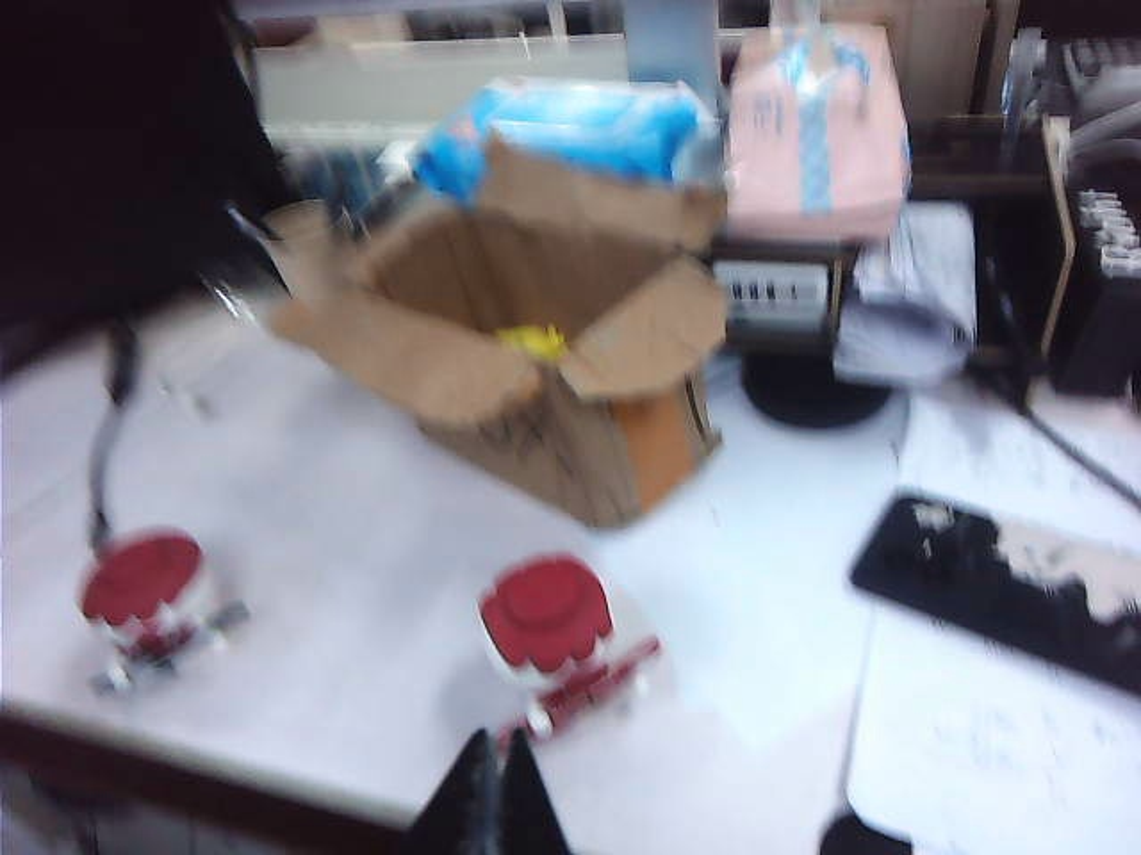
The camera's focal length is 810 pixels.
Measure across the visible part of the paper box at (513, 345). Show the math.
True span ~ 20.6 cm
Edge pixels: (457, 452), (602, 178)
Span in the image = sqrt((602 - 457)**2 + (452 - 178)**2) = 310 px
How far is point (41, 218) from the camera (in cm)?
64.4
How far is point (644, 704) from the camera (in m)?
0.409
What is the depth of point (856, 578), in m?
0.442
